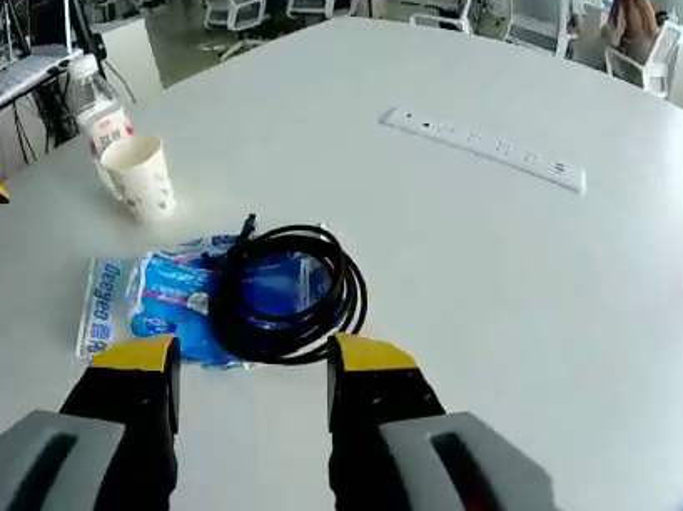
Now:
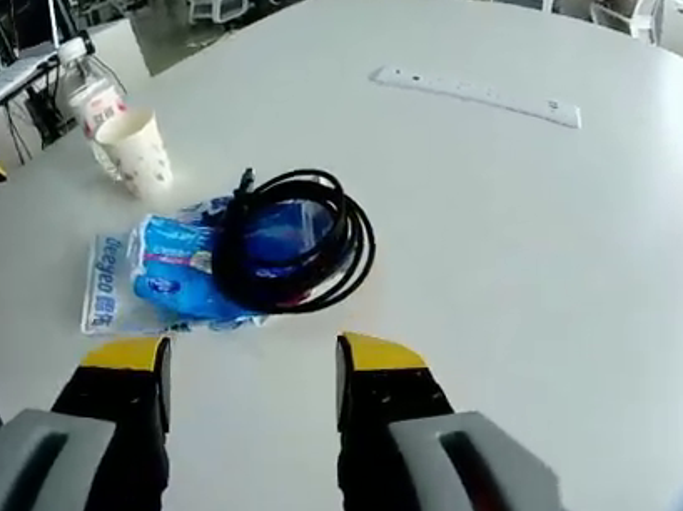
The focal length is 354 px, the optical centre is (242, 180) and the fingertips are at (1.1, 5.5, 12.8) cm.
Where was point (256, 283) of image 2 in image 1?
[250, 332]
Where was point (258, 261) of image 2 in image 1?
[253, 311]
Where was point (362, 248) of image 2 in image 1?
[355, 307]
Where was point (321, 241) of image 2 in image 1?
[316, 301]
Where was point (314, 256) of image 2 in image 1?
[309, 315]
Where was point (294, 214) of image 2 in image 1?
[292, 267]
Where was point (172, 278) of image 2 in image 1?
[169, 318]
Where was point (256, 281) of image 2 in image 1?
[251, 330]
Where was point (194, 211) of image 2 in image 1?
[194, 247]
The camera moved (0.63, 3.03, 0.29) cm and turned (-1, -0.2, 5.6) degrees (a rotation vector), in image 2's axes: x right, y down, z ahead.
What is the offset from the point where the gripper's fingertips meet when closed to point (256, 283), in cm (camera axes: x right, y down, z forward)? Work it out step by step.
Same point in image 1: (250, 332)
Lens distortion: too large to triangulate
Depth by eye ≈ 21.5 cm
Right of the camera ≈ 0.8 cm
Down from the camera ≈ 6.4 cm
From the fingertips = (right, down, depth) - fingertips = (0.8, 6.4, 21.5) - (1.1, 5.5, 12.8) = (-0.3, 0.9, 8.7) cm
Between the fingers? no
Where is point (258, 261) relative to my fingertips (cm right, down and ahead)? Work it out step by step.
Same point in image 1: (253, 311)
Lens distortion: too large to triangulate
Depth by eye ≈ 22.4 cm
Right of the camera = (x - centre x) × depth / focal length = (258 - 242) × 22.4 / 354 = 1.0 cm
Down from the camera = (y - centre y) × depth / focal length = (261 - 180) × 22.4 / 354 = 5.1 cm
From the fingertips = (right, down, depth) - fingertips = (1.0, 5.1, 22.4) - (1.1, 5.5, 12.8) = (-0.1, -0.4, 9.6) cm
Between the fingers? no
